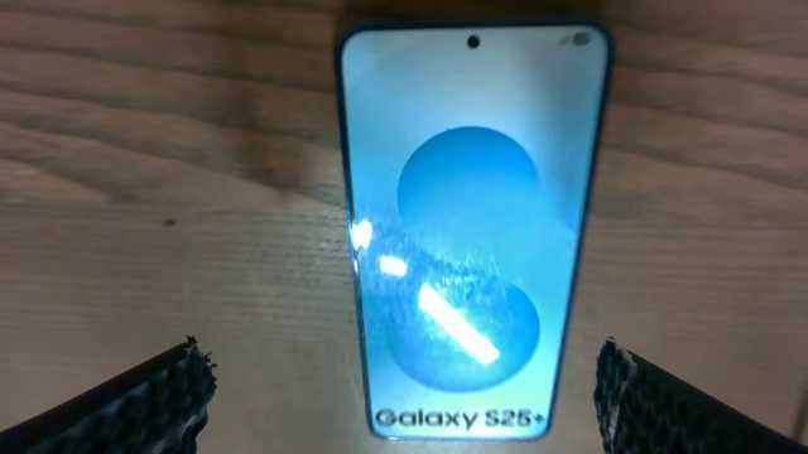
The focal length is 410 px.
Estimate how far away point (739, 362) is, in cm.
16.1
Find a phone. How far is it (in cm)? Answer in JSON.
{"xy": [472, 96], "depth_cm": 11.6}
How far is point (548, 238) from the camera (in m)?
0.133
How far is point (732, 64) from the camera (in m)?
0.118
